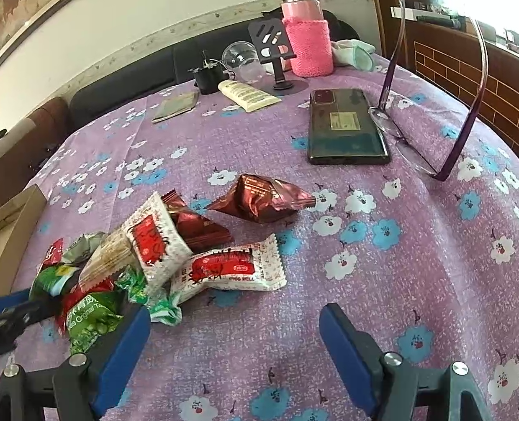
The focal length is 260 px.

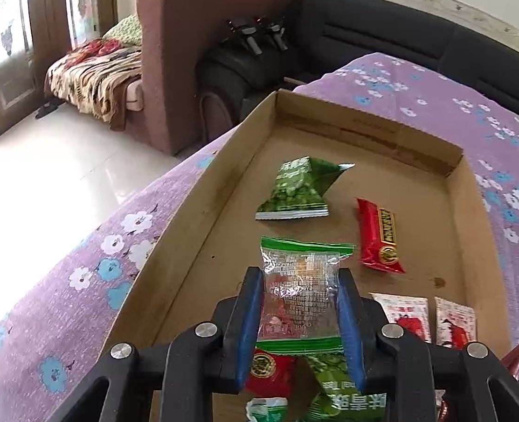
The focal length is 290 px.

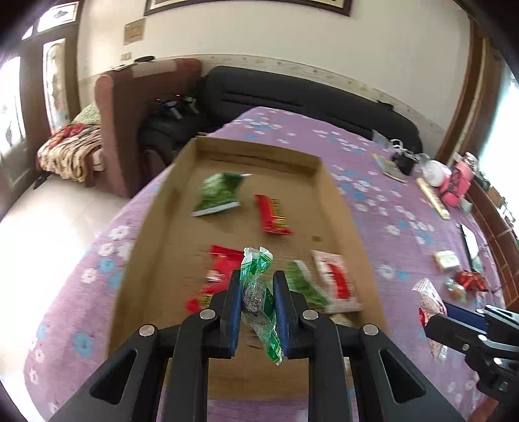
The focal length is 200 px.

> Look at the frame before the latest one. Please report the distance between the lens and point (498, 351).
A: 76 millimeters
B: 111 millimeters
B
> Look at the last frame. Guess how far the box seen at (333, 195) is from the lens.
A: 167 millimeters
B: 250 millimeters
B
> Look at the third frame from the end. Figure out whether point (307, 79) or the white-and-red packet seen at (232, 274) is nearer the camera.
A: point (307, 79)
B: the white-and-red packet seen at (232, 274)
B
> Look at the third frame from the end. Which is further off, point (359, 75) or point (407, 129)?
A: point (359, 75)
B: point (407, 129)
A
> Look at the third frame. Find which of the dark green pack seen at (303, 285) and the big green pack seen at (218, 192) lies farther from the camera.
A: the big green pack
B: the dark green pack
A
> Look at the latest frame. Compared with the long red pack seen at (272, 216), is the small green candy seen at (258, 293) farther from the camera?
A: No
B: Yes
A
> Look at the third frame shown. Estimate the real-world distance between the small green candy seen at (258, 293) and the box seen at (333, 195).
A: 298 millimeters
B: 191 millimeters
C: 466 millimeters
B
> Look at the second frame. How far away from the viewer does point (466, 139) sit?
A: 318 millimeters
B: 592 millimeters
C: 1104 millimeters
A
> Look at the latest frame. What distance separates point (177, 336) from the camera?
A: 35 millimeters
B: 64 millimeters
B
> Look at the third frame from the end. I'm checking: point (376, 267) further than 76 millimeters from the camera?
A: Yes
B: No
A
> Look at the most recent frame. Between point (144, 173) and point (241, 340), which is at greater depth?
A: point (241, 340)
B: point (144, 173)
B
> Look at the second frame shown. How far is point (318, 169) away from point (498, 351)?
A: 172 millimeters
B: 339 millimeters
A
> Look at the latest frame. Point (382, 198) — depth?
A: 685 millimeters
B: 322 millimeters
B
